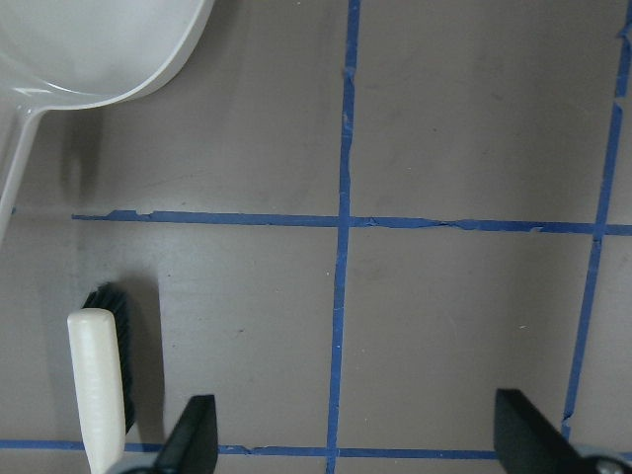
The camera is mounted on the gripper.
> How far away is the white dustpan from the hand's fingertips, in centimetres?
38.7 cm
